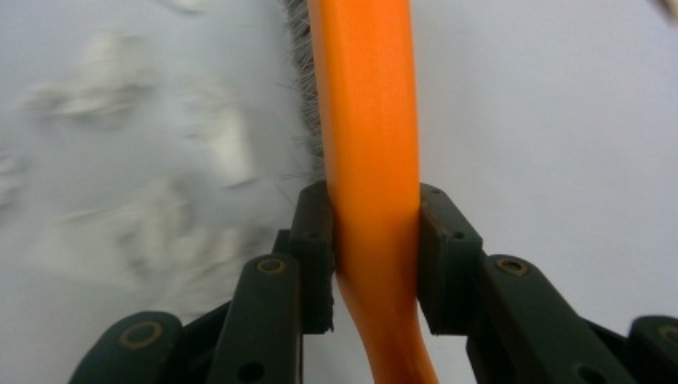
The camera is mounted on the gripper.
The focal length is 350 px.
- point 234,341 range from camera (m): 0.05
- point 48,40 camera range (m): 0.15
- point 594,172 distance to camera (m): 0.17
